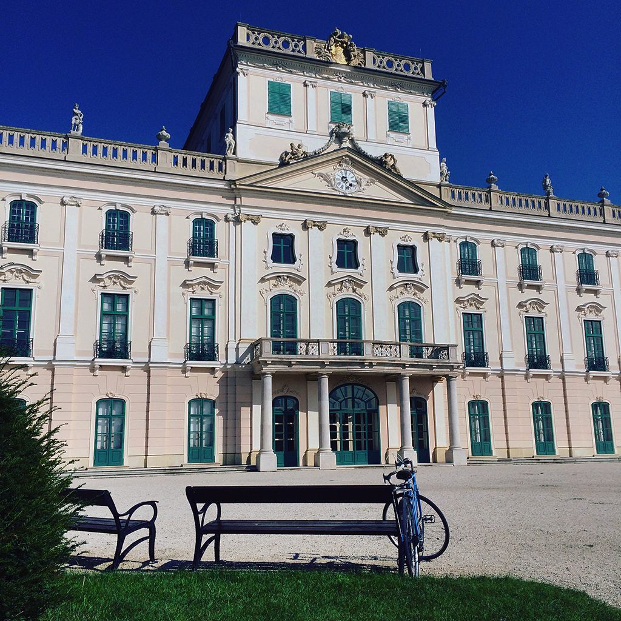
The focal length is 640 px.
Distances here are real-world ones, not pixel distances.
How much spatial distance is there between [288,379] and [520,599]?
20269mm

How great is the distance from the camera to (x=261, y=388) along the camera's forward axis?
25234 mm

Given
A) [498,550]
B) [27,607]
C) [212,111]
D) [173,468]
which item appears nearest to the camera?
[27,607]

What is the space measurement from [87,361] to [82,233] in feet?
16.4

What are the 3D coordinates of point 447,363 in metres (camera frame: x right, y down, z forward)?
(5.66, 2.20, 26.53)

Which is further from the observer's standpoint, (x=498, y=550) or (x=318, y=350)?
(x=318, y=350)

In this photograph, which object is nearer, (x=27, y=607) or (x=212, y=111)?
(x=27, y=607)

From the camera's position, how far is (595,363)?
3138cm

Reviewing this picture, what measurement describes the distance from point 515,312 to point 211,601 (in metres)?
27.2

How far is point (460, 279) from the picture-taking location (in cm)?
3000

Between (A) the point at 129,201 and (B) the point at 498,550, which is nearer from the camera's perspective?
(B) the point at 498,550

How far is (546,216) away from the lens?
3241cm

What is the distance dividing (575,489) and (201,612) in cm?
1301

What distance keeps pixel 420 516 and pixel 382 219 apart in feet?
73.9

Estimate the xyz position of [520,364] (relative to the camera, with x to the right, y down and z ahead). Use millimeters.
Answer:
(9891, 2555, 30188)

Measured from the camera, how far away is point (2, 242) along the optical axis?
23578mm

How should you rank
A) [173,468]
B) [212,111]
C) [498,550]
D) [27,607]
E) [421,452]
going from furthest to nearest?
[212,111] > [421,452] > [173,468] > [498,550] > [27,607]

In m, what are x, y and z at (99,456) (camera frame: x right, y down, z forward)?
(-7.74, 5.34, 23.48)

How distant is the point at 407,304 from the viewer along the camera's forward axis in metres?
28.7

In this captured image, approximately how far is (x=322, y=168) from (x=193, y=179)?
5828 millimetres

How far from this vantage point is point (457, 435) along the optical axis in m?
26.9

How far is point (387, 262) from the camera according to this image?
2883 cm

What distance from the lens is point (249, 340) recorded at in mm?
25938
